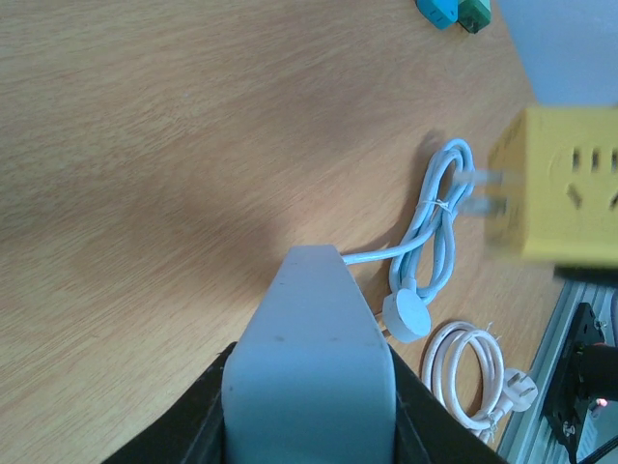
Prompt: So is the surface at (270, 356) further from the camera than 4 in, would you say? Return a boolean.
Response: false

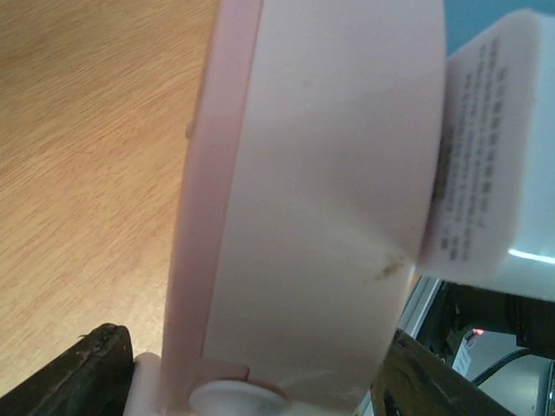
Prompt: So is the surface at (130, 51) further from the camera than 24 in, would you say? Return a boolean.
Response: false

